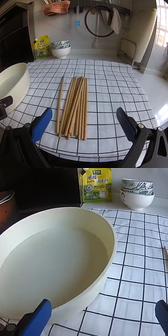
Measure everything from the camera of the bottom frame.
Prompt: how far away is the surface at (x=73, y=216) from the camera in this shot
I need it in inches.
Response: 12.8 in

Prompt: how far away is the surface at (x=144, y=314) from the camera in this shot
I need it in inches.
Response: 7.0 in

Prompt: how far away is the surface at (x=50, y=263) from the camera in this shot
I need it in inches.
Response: 10.3 in

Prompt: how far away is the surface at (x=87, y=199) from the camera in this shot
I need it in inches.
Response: 20.9 in

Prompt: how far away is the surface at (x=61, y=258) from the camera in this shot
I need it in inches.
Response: 10.4 in

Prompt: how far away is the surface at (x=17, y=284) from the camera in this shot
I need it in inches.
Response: 9.1 in

